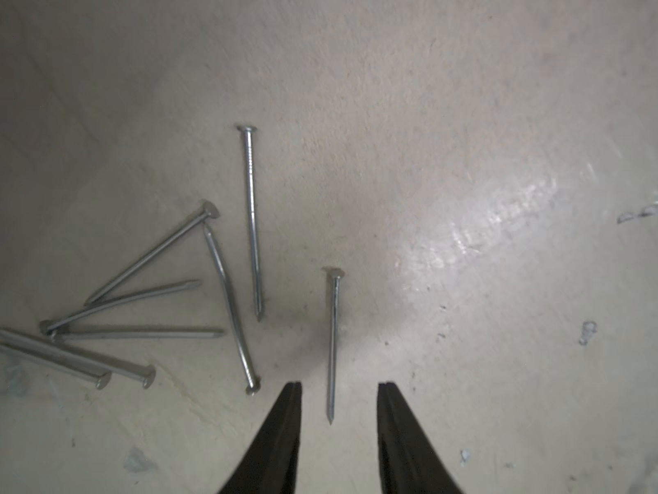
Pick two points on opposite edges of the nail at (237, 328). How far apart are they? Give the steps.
Real size: about 7.2 cm
Opposite edges: (211, 230), (254, 392)
Size in the image = sqrt((254 - 211)^2 + (392 - 230)^2) = 168 px
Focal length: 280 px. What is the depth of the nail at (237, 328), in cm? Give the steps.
Depth = focal length * real size / size in the image = 280 * 7.2 / 168 = 12.0 cm
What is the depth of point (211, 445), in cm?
13.7
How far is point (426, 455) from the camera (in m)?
0.061
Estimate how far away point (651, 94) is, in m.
0.096
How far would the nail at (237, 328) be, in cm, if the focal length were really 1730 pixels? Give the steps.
Depth = focal length * real size / size in the image = 1730 * 7.2 / 168 = 74.1 cm
